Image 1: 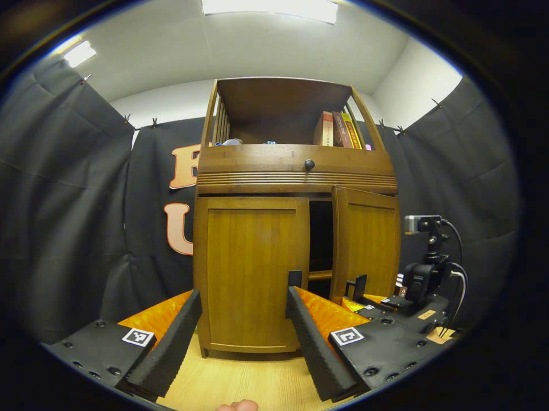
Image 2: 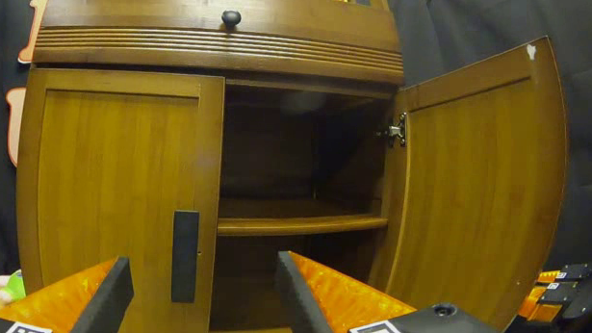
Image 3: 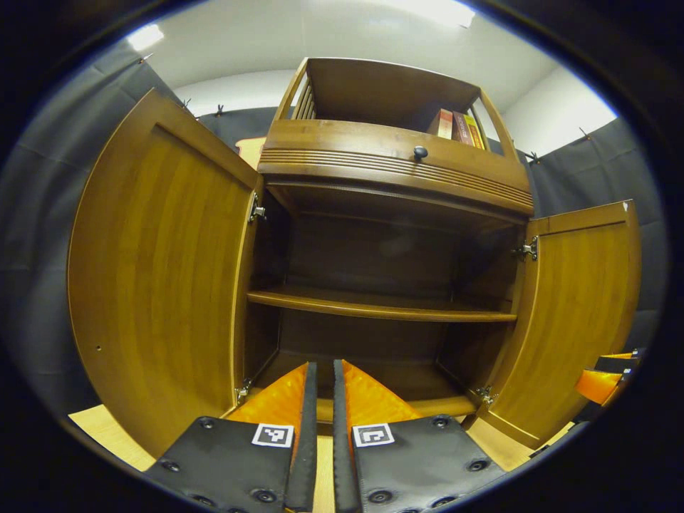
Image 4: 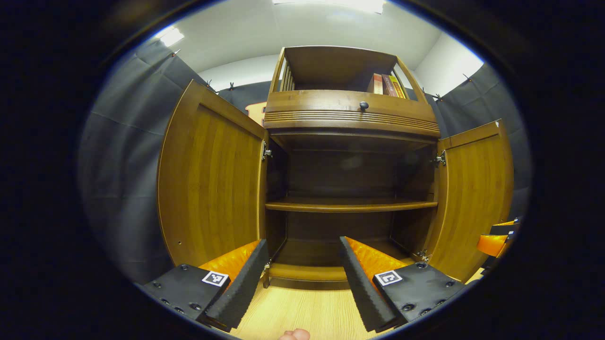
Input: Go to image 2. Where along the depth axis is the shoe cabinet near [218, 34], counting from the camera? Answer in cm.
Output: About 36.1 cm.
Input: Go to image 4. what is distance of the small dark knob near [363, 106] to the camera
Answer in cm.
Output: About 35.4 cm.
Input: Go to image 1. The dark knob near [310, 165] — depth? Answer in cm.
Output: About 44.0 cm.
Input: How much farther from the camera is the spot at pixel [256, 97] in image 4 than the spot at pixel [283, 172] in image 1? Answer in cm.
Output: 53.3 cm.
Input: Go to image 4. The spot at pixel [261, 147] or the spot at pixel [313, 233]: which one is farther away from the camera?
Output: The spot at pixel [313, 233].
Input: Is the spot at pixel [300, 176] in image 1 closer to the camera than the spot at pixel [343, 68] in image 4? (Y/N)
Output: Y.
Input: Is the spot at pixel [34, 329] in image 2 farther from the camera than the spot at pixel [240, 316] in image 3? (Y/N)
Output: N.
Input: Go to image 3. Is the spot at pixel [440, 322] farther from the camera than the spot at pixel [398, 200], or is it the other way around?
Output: The spot at pixel [440, 322].
